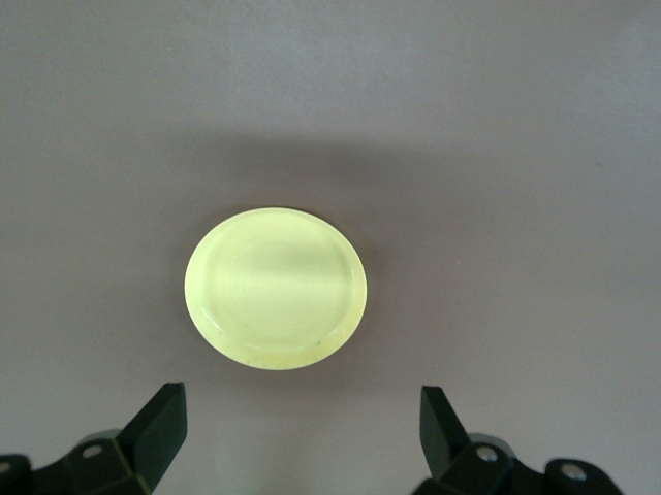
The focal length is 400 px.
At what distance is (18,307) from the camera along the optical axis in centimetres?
41.9

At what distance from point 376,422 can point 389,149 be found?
336mm

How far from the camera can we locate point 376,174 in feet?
1.281

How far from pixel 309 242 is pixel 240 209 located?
0.076 meters

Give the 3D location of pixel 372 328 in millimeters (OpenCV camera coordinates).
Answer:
(44, 90, 452)

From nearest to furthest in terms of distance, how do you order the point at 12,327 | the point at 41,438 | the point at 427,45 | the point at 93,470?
1. the point at 93,470
2. the point at 427,45
3. the point at 12,327
4. the point at 41,438

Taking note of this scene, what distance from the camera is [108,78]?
1.141ft

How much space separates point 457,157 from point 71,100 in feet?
1.173

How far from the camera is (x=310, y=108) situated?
0.366m

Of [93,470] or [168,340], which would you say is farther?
[168,340]

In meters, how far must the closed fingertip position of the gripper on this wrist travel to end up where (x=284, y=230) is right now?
0.255

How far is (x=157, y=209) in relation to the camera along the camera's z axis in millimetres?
391

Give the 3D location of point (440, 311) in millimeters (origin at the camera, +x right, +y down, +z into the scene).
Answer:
(121, 71, 449)

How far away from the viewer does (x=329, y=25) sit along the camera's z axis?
0.342 m

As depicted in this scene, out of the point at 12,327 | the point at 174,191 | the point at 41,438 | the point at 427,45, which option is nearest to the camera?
the point at 427,45

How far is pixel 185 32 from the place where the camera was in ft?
1.110

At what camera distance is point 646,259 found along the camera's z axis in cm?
43.8

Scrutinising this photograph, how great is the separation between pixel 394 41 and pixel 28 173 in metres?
0.359

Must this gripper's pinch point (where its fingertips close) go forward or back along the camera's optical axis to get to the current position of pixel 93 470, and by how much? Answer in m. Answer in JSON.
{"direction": "back", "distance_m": 0.066}

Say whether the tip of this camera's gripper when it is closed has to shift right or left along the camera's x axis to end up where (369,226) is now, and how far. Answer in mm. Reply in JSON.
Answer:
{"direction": "right", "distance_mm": 48}

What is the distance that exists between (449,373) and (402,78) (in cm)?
33.6

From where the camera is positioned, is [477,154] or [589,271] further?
[589,271]

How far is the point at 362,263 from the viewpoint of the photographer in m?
0.421

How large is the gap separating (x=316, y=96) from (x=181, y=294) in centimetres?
24.6

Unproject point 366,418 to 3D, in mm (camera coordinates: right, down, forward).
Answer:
(41, 211, 497)

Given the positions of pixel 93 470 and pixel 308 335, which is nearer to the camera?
pixel 93 470

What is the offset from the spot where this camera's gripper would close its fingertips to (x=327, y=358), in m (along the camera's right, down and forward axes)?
(0.005, 0.067, 0.300)
